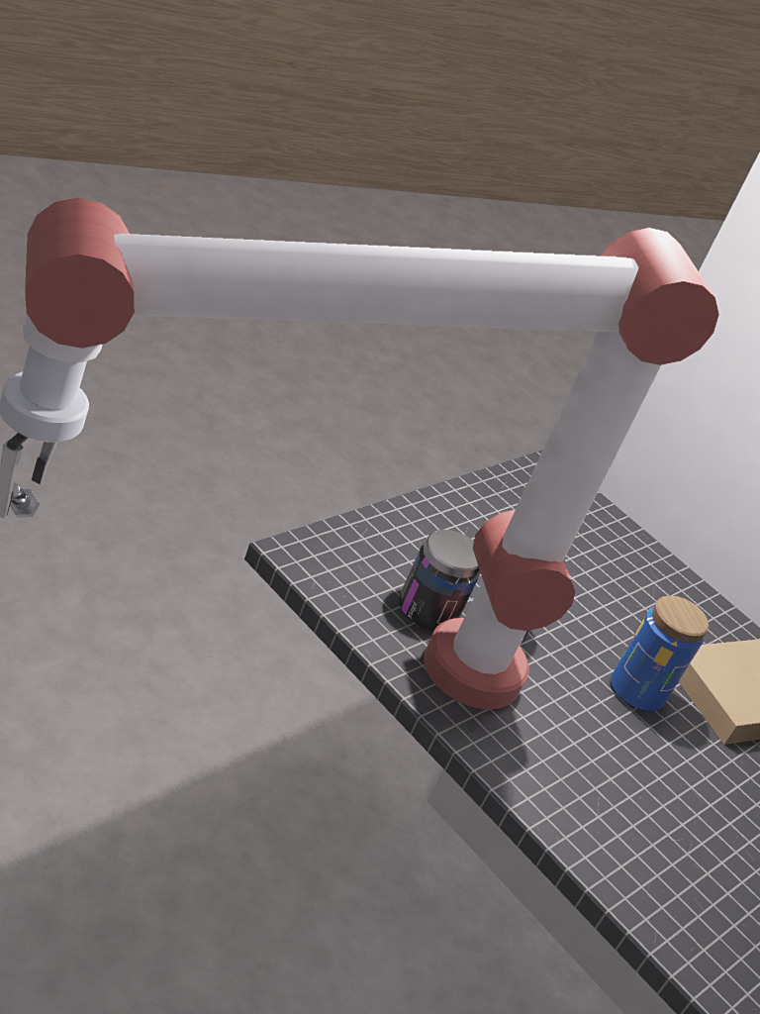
Input: Say the depth of pixel (x=145, y=250). Report lengths in metres.
Output: 1.17 m
Input: Say the depth of the bolt at (x=24, y=502). Report lengths in metres.
Output: 1.33 m
Input: Say the depth of the jar at (x=659, y=653). Report lengths in metres.
Output: 1.59 m
Input: Say the depth of pixel (x=476, y=572). Report lengths in metres.
Output: 1.61 m
